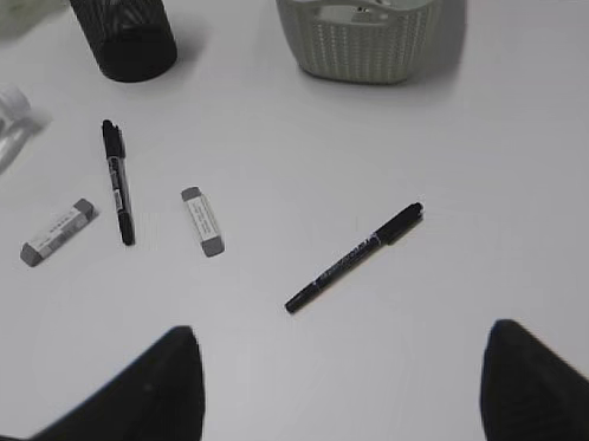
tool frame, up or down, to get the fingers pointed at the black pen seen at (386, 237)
down
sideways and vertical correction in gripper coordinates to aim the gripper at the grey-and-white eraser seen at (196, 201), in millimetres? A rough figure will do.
left: 114 and down: 86
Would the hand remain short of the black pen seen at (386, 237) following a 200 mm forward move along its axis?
Yes
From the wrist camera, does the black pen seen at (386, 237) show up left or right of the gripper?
right
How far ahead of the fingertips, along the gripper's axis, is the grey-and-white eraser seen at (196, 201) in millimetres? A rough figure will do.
344
